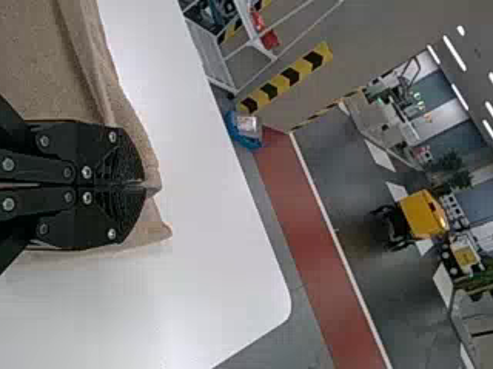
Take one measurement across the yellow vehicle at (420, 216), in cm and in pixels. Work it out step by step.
Real size ≈ 71.3 cm
Opposite edges: (388, 229), (441, 208)
Size in the image = √((441 − 388)² + (229 − 208)²) = 57 px
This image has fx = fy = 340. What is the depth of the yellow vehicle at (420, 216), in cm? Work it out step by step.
Distance from the camera = focal length × real size / size in the image = 340 × 71.3 / 57 = 425.3 cm
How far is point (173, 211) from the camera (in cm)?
40.2
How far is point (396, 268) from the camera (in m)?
4.279
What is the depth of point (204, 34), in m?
2.530
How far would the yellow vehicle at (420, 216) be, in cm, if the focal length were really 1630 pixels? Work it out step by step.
Distance from the camera = focal length × real size / size in the image = 1630 × 71.3 / 57 = 2038.9 cm
